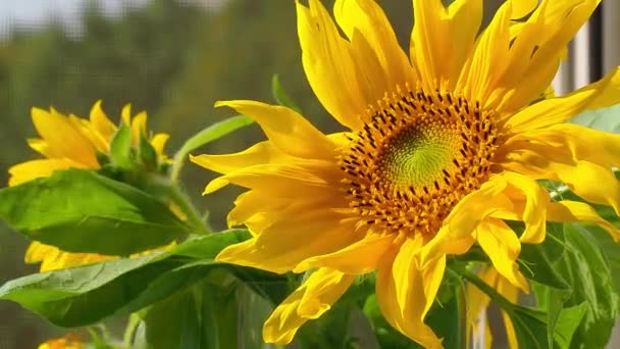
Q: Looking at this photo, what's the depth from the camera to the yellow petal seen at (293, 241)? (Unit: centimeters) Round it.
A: Around 57 centimeters
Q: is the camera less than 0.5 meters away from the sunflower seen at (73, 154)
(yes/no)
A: No
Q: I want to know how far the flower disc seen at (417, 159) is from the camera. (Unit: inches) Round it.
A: Around 23 inches
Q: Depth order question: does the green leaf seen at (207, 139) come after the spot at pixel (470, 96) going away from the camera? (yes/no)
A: Yes
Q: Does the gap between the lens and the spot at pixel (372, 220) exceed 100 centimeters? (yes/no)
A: No
